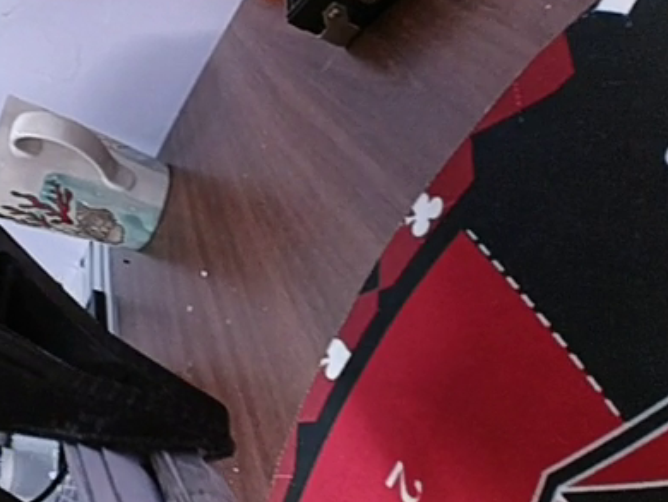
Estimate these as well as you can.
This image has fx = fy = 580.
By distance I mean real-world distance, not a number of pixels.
From the point at 230,179 to the point at 293,398 it is 15.6cm.
Of the point at 595,244 and the point at 507,160, nearest the camera position is the point at 595,244.
When the point at 653,59 and the point at 444,52 are compared by camera distance, the farther is the point at 444,52.
Of the two, the point at 293,398 and the point at 230,179, the farther is the point at 230,179.
The point at 477,53 lies at roughly 19.6cm from the camera.
The Euclidean distance from the point at 477,53 to the point at 507,160 measures 5.1cm.
